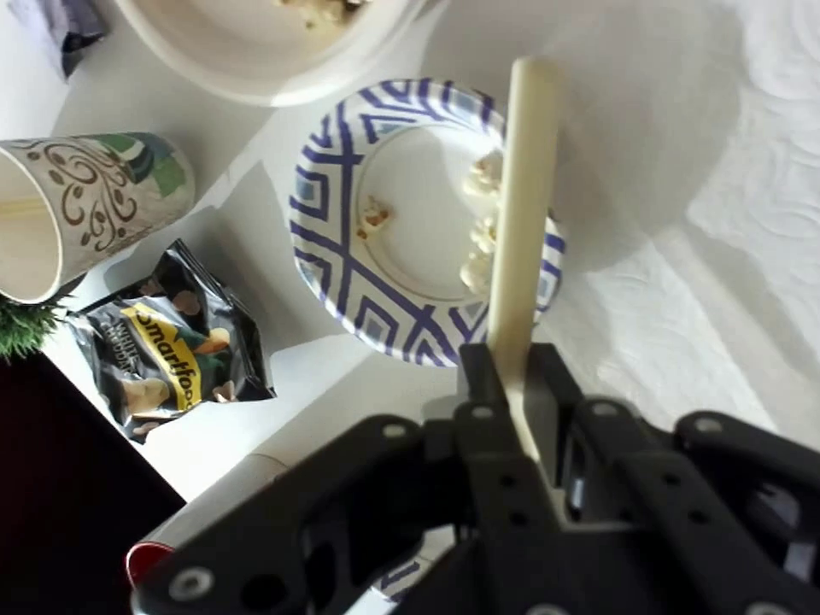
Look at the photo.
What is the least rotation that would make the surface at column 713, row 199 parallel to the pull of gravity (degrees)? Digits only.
90
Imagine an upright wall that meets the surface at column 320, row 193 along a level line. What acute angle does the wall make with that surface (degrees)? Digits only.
29
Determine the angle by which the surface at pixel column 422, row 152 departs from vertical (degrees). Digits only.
86
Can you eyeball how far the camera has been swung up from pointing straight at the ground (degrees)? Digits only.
34
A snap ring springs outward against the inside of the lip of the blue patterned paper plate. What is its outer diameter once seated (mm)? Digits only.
133
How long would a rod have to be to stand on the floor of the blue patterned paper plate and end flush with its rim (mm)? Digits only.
38
